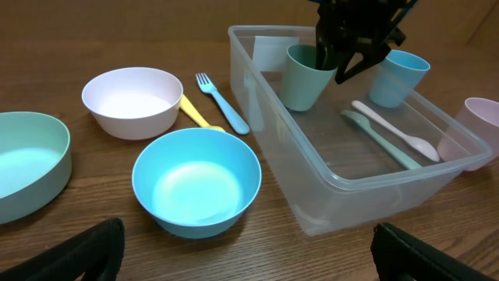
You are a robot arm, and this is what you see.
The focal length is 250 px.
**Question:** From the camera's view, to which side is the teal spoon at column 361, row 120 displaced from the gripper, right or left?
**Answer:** Right

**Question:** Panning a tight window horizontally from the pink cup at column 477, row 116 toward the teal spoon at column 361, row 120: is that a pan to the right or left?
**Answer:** Left

